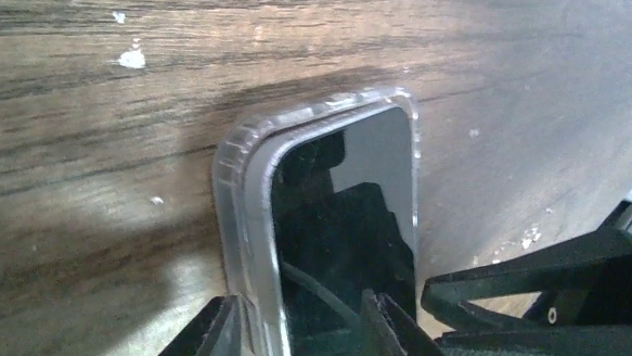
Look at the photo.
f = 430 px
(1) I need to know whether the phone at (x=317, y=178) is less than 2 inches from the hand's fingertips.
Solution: yes
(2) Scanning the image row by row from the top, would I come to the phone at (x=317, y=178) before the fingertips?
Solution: yes
